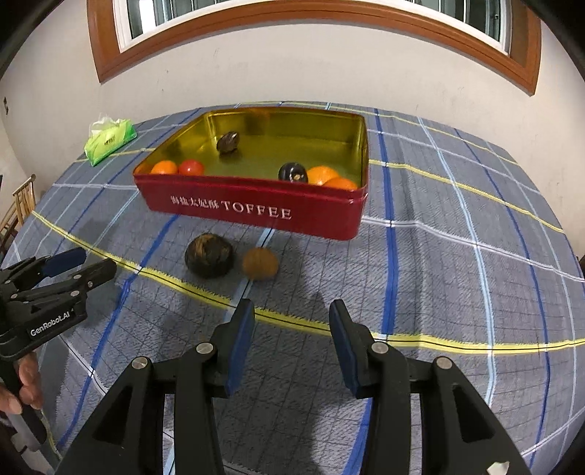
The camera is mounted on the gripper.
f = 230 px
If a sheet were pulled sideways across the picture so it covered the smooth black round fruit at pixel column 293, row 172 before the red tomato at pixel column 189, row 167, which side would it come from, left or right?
Right.
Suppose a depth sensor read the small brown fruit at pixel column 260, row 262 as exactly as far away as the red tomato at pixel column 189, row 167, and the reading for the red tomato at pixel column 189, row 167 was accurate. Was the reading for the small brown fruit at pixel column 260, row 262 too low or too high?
Too high.
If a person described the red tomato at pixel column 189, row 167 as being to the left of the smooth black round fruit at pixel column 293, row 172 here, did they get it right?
Yes.
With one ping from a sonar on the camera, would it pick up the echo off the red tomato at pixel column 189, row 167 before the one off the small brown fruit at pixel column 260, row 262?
No.
